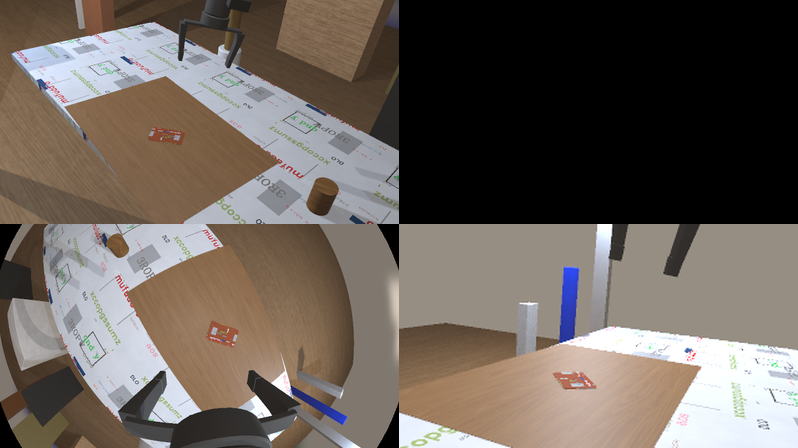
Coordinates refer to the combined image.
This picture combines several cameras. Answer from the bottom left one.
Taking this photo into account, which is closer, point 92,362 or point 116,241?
point 116,241

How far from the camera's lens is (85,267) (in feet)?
0.848

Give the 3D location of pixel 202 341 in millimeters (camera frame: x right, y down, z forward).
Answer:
(9, 16, 349)

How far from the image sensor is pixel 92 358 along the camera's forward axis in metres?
0.295

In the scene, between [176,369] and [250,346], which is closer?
[176,369]

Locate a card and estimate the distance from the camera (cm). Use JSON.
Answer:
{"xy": [222, 334], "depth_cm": 35.5}

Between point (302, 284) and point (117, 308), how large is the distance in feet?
7.224

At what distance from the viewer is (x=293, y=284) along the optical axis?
4.533 ft

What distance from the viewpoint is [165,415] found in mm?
353

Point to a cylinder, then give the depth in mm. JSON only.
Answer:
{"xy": [118, 245], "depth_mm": 225}

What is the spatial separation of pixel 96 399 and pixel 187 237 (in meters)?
1.760

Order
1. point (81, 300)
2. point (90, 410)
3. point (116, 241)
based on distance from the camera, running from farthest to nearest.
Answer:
point (90, 410)
point (81, 300)
point (116, 241)

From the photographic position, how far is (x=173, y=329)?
1.088ft

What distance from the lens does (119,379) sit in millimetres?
317

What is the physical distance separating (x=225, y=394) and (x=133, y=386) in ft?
0.919

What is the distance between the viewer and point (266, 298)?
131.5 cm

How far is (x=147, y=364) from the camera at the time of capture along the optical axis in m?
0.329

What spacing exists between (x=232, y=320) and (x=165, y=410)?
13.36 inches

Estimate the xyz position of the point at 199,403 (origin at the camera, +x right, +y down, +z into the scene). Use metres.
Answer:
(0.001, 0.209, 0.368)
